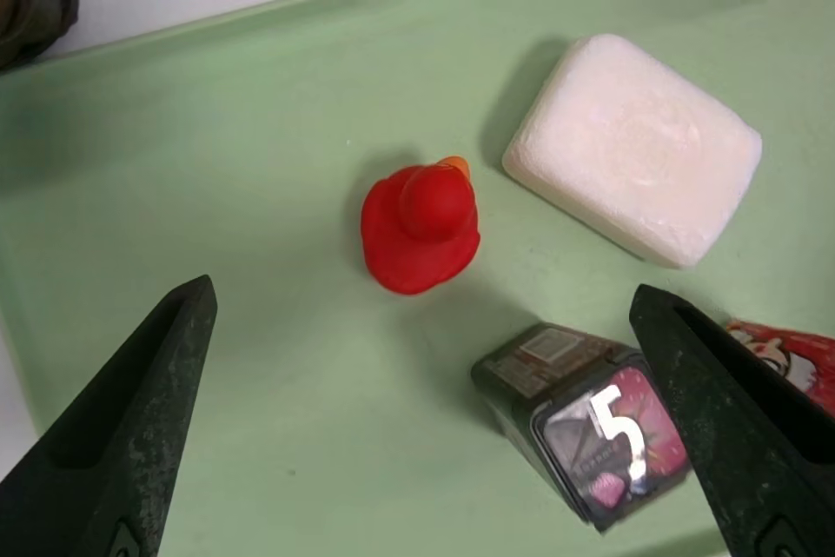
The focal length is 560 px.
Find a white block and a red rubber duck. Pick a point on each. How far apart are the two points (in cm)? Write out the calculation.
White block: pixel (632, 150), depth ≈ 20.6 cm
Red rubber duck: pixel (419, 220), depth ≈ 19.3 cm
Gap in the image plane ≈ 8.5 cm
Depth gap = 20.6 - 19.3 = 1.3 cm
Straight-line distance = √(gap in the image plane² + depth gap²) = √(8.5² + 1.3²) = 8.6 cm
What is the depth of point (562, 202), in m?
0.220
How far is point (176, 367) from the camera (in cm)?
9.5
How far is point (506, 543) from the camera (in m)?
0.246
